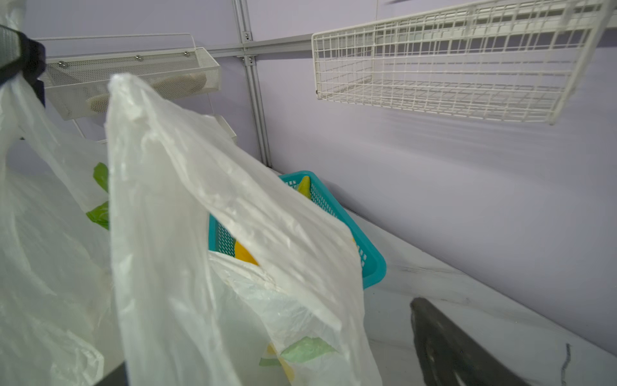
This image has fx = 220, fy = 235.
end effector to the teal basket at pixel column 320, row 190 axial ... 39.1 cm.
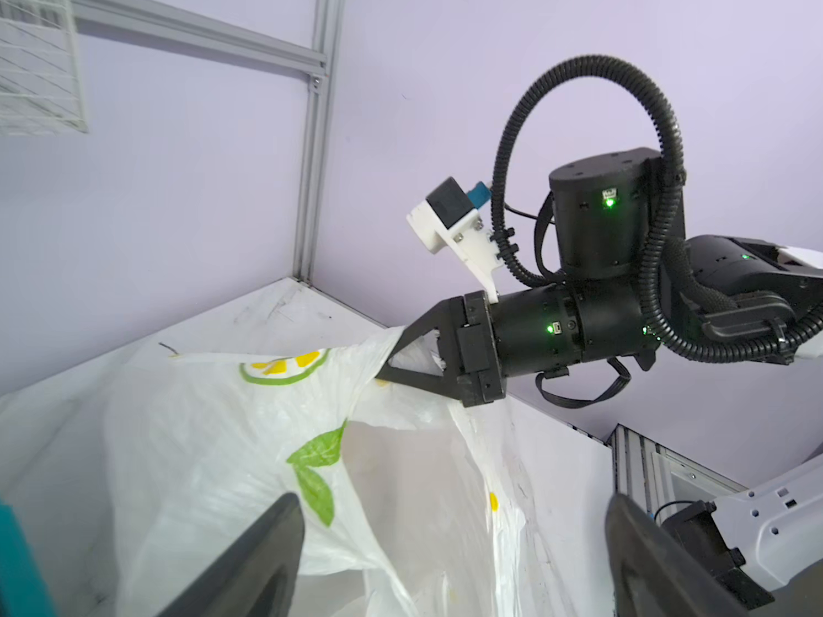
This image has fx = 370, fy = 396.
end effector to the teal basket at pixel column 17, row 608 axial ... 5.9 cm.
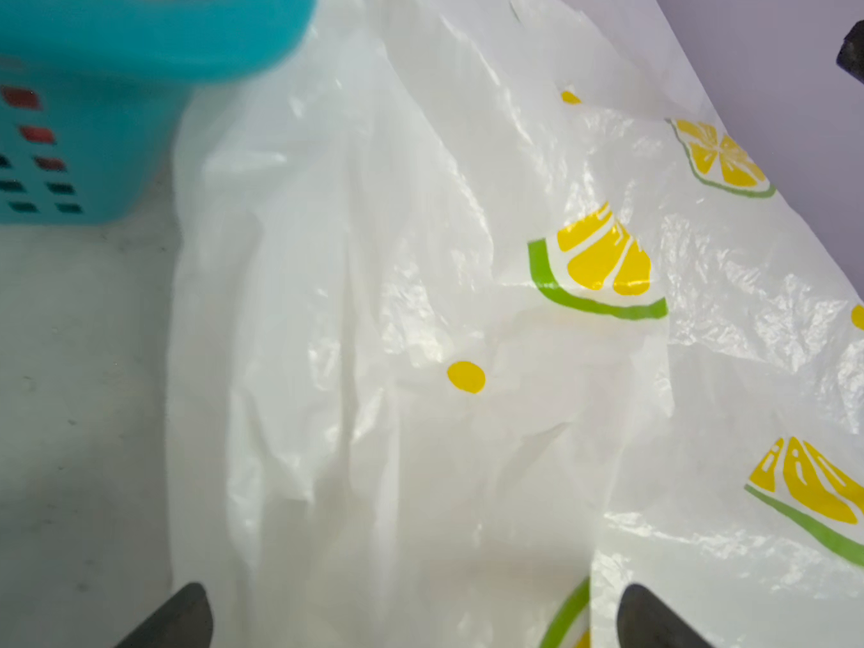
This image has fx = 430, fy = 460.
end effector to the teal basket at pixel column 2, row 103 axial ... 3.7 cm.
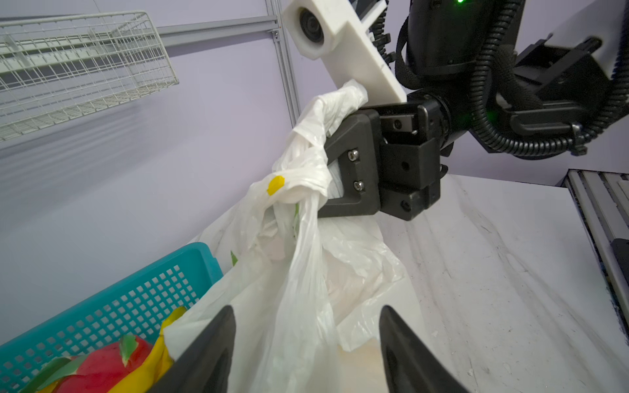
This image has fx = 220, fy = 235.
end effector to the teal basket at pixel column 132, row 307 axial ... 16.6 cm.
